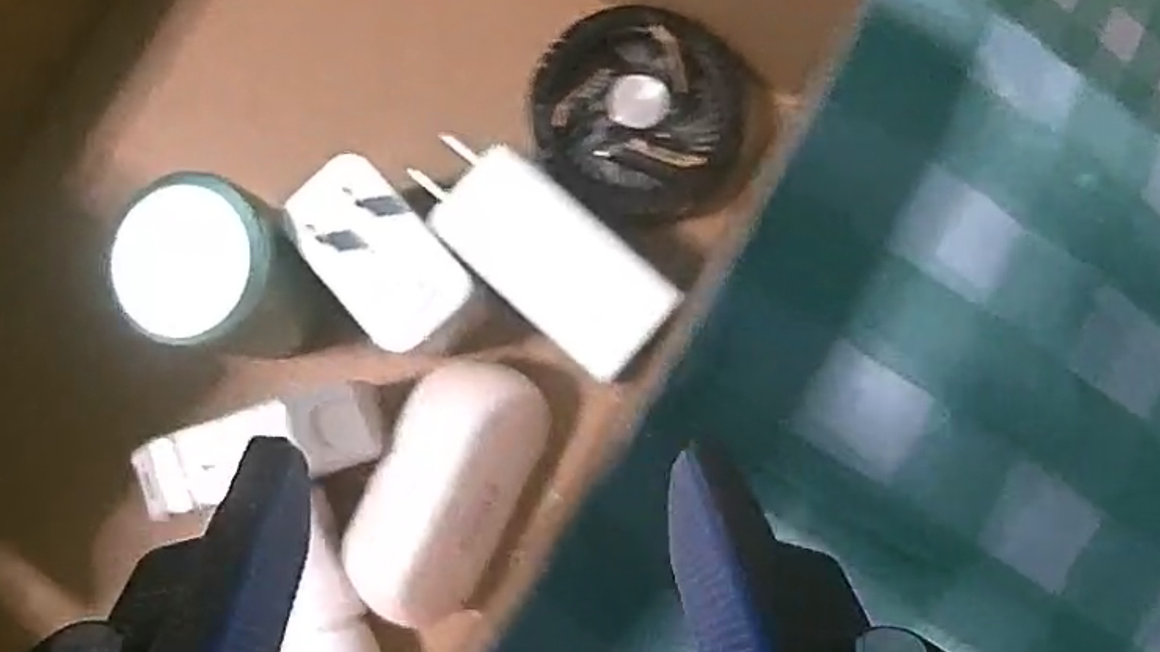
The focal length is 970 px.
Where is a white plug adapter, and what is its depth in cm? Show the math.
Position in the image: (561, 264)
Endpoints: (498, 293), (578, 203)
Size in pixels = √((578 - 498)² + (293 - 203)²) = 120 px
Real size ≈ 2.9 cm
Distance from the camera = focal length · real size / size in pixels = 970 · 2.9 / 120 = 23.4 cm
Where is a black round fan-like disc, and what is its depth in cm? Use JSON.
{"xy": [639, 112], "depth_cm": 25.3}
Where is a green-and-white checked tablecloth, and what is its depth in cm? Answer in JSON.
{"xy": [1076, 340], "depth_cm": 25.1}
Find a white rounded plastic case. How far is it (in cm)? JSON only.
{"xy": [443, 492], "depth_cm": 23.6}
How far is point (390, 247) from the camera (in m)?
0.23
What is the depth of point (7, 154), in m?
0.31
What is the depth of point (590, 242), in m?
0.23
